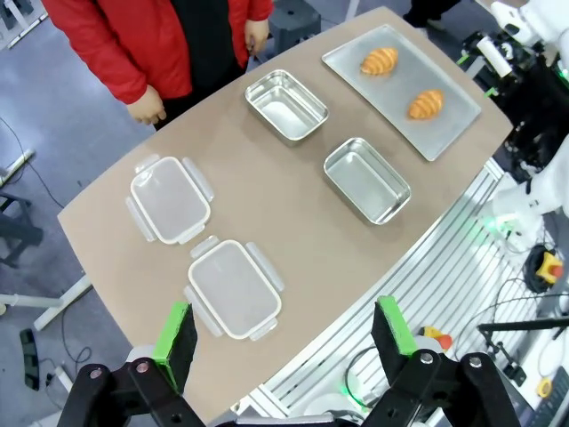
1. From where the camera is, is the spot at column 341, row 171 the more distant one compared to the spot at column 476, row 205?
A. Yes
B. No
B
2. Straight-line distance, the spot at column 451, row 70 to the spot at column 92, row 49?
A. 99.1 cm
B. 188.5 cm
A
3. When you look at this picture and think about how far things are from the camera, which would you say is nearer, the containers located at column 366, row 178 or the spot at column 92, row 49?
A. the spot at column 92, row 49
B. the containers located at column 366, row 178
A
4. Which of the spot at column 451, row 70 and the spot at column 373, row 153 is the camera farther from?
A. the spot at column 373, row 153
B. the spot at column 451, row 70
B
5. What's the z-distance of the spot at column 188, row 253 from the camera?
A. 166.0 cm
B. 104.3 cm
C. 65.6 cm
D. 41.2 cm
C
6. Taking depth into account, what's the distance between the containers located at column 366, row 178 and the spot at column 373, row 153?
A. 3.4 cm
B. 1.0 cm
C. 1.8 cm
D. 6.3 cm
D
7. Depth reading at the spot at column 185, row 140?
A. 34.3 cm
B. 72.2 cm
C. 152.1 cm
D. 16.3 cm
B
